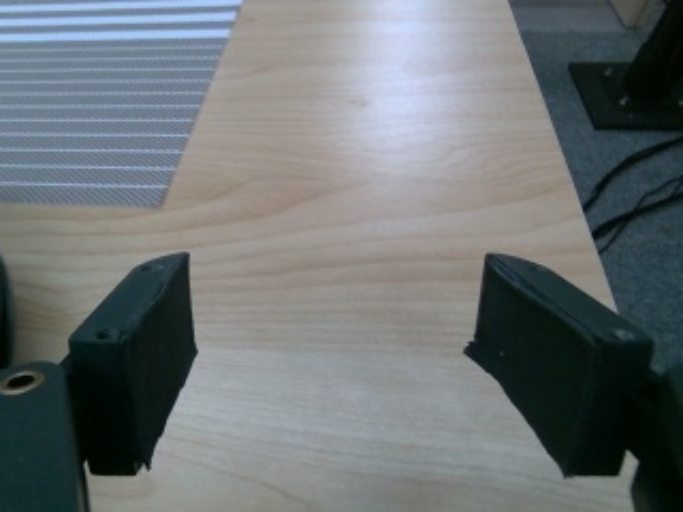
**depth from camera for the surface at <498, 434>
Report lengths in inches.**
The surface at <498, 434> has a depth from the camera of 5.8 in.

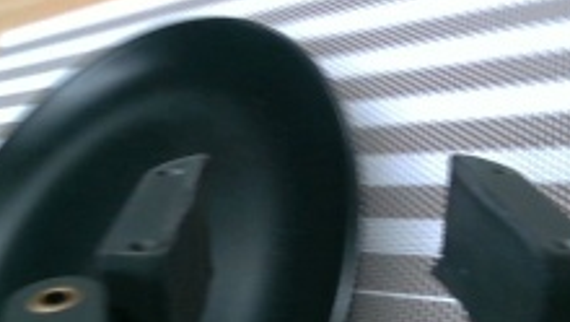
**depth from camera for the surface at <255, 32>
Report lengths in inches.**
The surface at <255, 32> has a depth from the camera of 8.0 in.

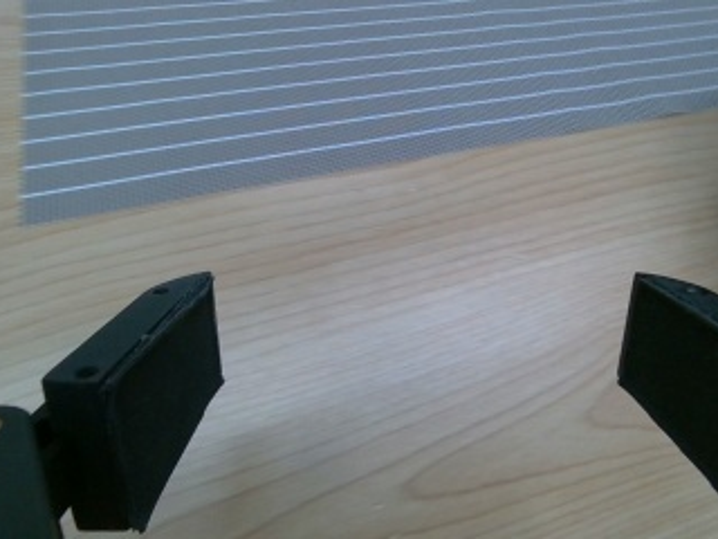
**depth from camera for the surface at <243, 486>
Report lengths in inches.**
The surface at <243, 486> has a depth from the camera of 4.9 in.

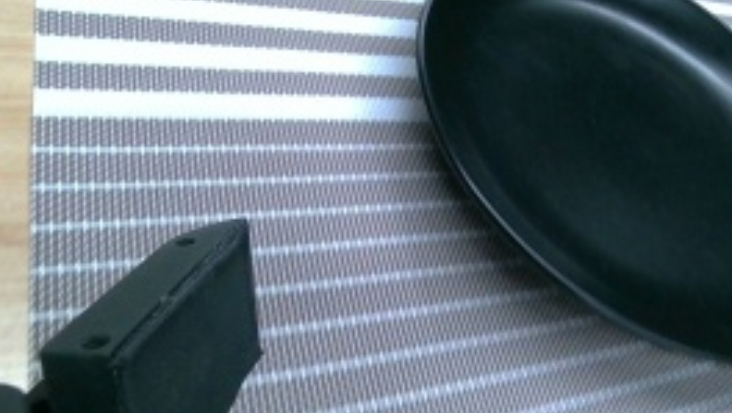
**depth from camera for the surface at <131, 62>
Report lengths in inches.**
The surface at <131, 62> has a depth from the camera of 8.3 in.

